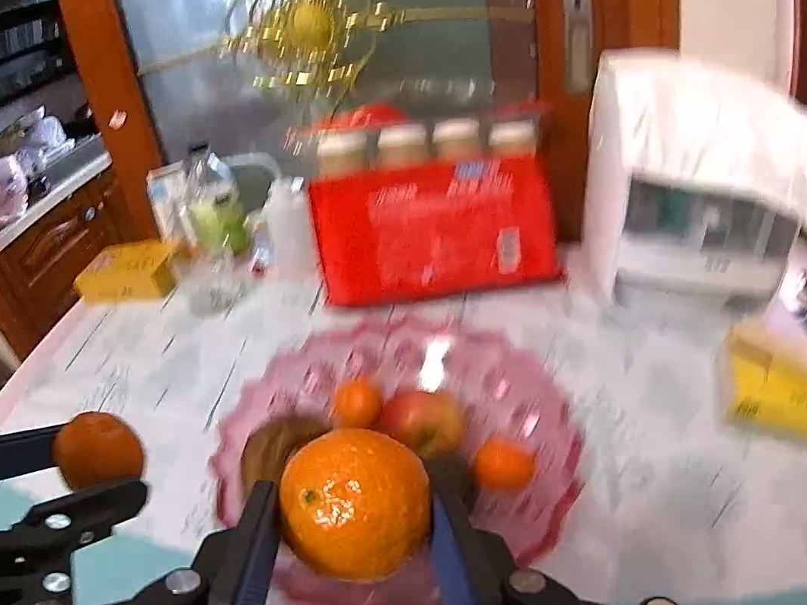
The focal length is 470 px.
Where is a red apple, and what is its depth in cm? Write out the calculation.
Position in the image: (429, 422)
Endpoints: (377, 423), (464, 423)
Span in pixels = 464 - 377 = 87 px
Actual span ≈ 7.0 cm
Depth = focal length × actual span / span in pixels = 470 × 7.0 / 87 = 37.8 cm
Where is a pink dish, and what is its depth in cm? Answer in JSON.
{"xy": [505, 391], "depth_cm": 37.9}
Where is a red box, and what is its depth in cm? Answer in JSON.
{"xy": [433, 230], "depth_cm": 48.9}
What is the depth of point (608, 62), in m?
0.328
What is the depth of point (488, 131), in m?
0.467
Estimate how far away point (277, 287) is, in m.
0.619
